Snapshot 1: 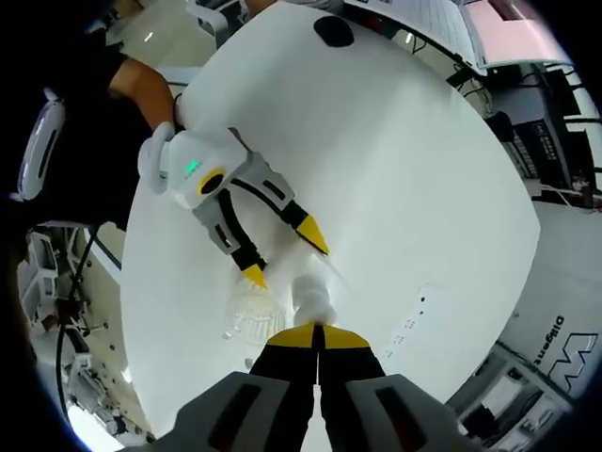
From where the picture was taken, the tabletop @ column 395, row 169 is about 30 cm away.
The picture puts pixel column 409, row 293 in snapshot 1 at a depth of 33 cm.
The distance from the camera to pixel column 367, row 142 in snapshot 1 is 28 cm.
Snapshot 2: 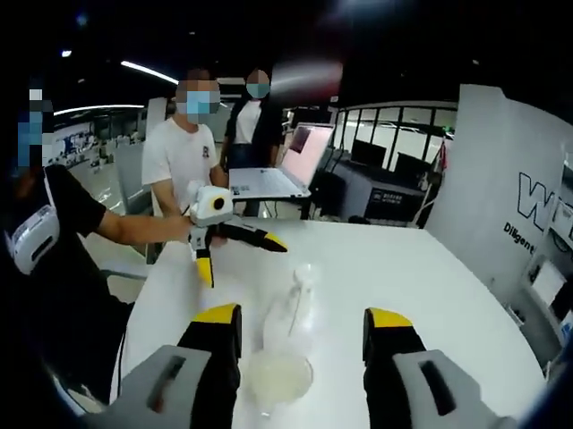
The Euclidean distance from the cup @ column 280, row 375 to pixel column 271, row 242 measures 23 cm.
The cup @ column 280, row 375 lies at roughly 21 cm from the camera.
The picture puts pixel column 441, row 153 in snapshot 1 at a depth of 30 cm.
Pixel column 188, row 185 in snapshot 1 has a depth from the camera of 13 cm.
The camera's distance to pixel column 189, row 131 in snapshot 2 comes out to 66 cm.
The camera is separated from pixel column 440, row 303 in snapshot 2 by 40 cm.
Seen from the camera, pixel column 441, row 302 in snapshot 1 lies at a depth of 35 cm.
